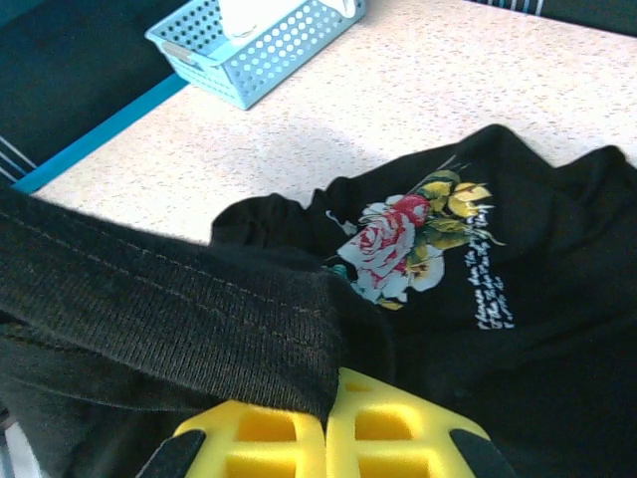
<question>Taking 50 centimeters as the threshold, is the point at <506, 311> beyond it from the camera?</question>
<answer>No</answer>
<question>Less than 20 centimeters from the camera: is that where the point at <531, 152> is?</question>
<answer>No</answer>
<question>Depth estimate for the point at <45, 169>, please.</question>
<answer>62.4 centimeters</answer>
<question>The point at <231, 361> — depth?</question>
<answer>7.0 centimeters</answer>
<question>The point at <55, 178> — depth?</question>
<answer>58.9 centimeters</answer>
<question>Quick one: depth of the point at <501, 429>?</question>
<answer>25.1 centimeters</answer>
